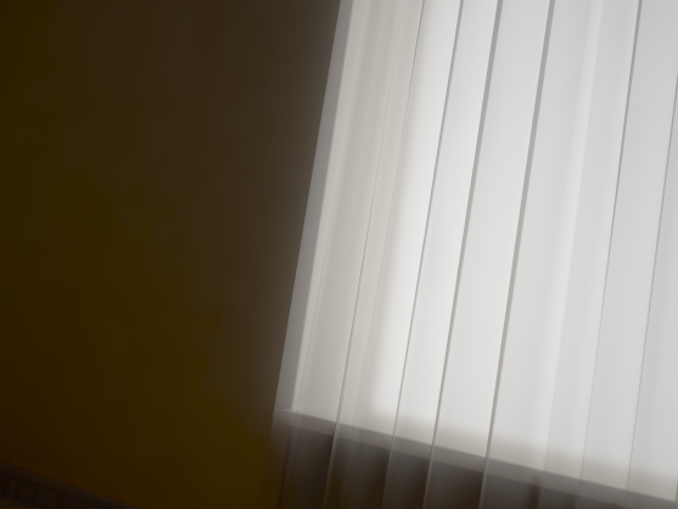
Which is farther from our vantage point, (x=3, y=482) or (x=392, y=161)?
(x=3, y=482)

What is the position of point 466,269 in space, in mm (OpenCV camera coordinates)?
(310, 35, 2670)

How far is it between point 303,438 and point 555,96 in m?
1.08

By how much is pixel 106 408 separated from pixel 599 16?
6.12 feet

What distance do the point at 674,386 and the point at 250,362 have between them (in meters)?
1.18

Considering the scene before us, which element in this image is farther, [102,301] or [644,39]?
[102,301]

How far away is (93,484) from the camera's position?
3340mm

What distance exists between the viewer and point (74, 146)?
3.56 m

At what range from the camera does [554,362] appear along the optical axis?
102 inches

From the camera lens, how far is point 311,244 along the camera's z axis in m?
2.94

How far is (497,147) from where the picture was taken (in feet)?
8.82

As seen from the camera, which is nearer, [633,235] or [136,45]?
[633,235]

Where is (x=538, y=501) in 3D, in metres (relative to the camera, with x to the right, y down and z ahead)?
(0.45, 0.56, 2.57)

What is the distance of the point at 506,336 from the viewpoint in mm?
2598

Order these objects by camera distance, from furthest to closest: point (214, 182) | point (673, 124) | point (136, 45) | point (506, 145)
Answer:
point (136, 45), point (214, 182), point (506, 145), point (673, 124)

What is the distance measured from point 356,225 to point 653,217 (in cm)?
77

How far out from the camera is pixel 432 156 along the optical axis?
280cm

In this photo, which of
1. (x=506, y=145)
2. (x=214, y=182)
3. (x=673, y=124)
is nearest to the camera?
(x=673, y=124)

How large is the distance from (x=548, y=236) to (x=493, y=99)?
38 cm

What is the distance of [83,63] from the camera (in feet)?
11.8

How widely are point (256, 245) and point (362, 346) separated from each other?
1.67ft

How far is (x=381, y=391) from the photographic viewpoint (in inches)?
109

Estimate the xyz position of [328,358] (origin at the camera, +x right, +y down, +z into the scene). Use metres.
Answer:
(-0.03, 0.27, 2.87)
